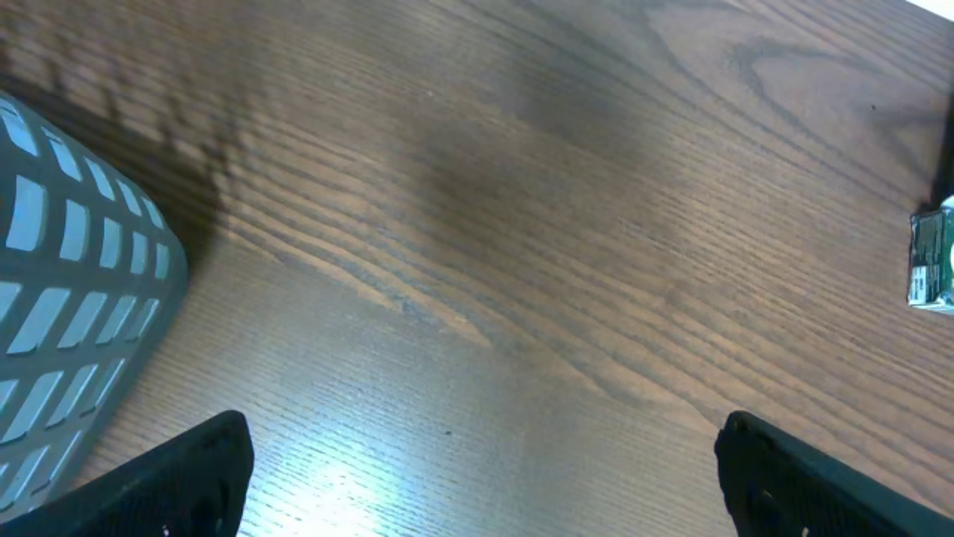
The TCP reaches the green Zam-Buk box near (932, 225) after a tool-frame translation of 0.304 m to the right, 0.043 m down and 0.232 m forward.
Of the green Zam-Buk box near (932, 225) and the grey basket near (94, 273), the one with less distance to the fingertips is the grey basket.
